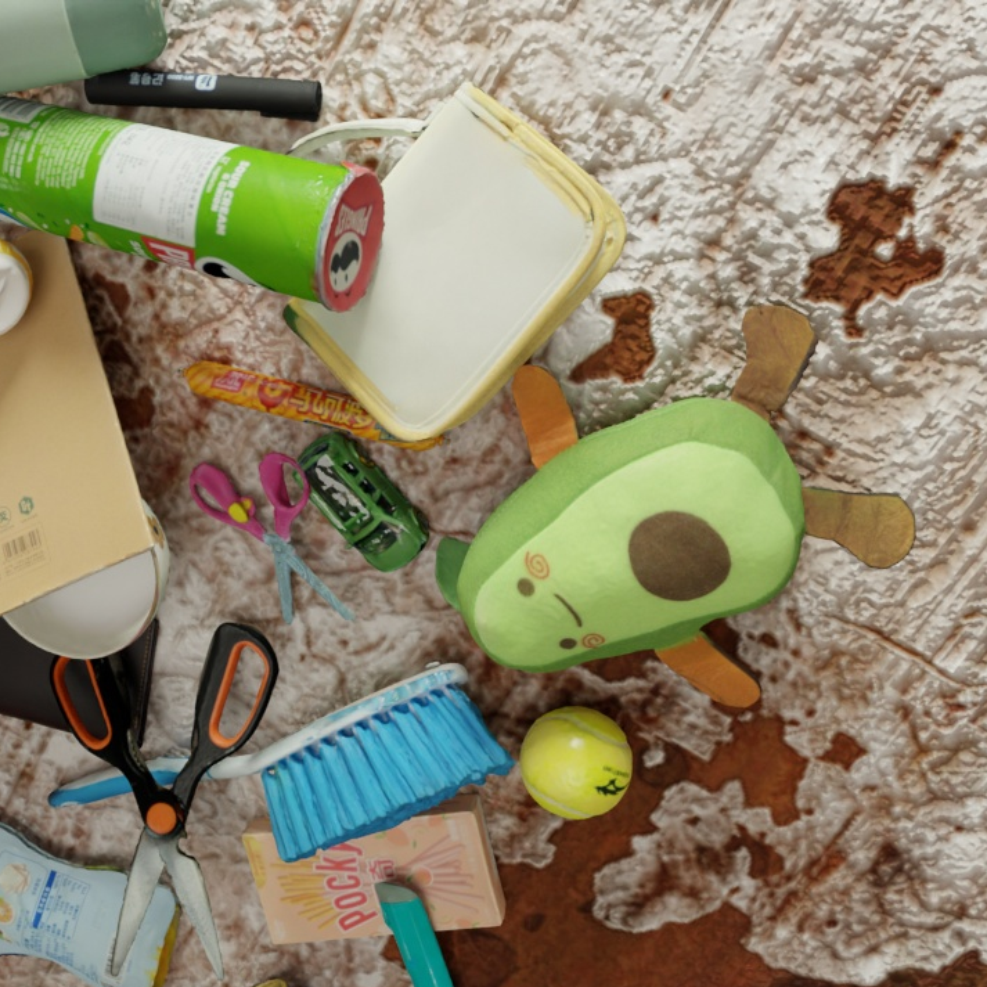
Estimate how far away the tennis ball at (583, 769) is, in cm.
74.2
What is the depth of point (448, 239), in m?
0.647
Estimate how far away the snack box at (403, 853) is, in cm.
81.8
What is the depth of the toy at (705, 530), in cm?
67.9
